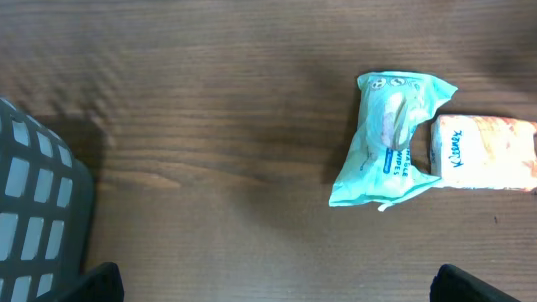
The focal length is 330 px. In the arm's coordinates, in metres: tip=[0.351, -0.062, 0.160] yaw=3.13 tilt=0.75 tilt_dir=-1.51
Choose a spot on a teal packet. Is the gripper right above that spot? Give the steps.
Teal packet: pixel (404, 96)
Where the gripper would land: (288, 272)
Offset right in the picture ≈ 0.089 m
Offset up in the picture ≈ 0.127 m
Picture right, in the arm's axes = (cos(yaw), sin(yaw)) = (cos(3.13), sin(3.13)) = (-1.000, 0.012)
Picture up, in the arm's axes = (-sin(yaw), cos(yaw)) = (-0.012, -1.000)
Move = offset right × picture right + offset up × picture up = 0.089 × (-1.000, 0.012) + 0.127 × (-0.012, -1.000) = (-0.091, -0.126) m
Target = tip + move = (0.351, -0.062) + (-0.091, -0.126) = (0.260, -0.188) m
Distance to move = √((-0.091)² + (-0.126)²) = 0.155 m
Lined up (within 0.02 m)? 0.155 ≥ 0.02, so no
